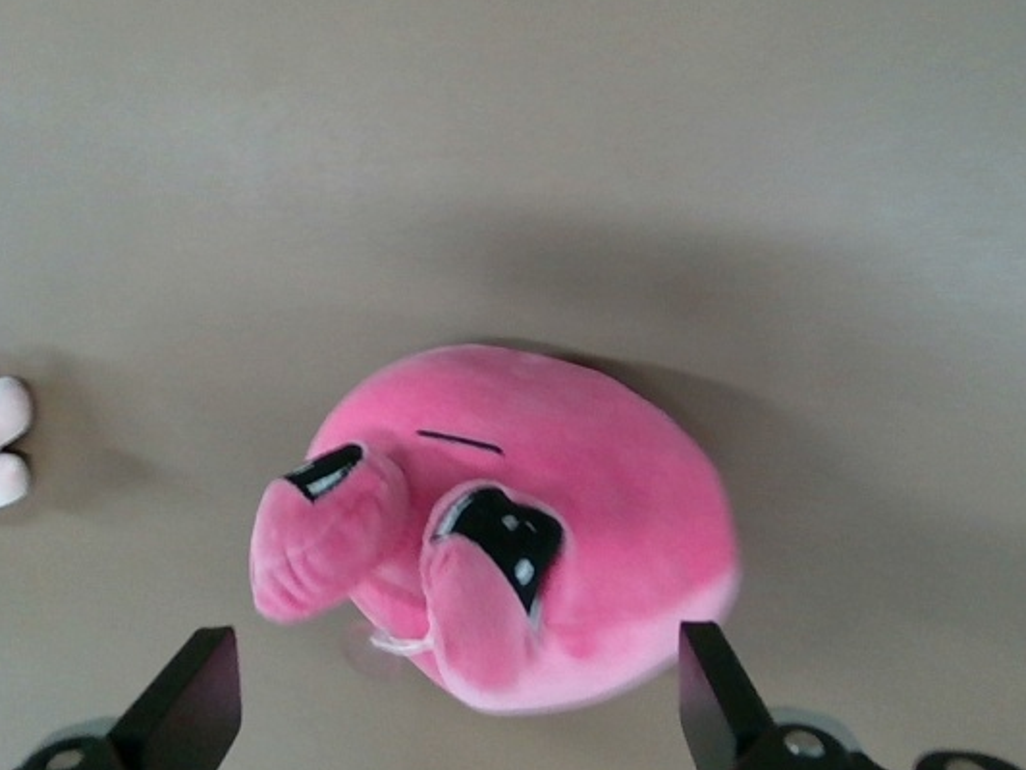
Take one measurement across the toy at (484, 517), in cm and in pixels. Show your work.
Real span ≈ 16.8 cm
Edges: (313, 442), (714, 618)
Apparent span = √((714 - 313)² + (618 - 442)²) = 438 px
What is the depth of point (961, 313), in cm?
31.0
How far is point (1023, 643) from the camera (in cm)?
31.9
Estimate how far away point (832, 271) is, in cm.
32.6
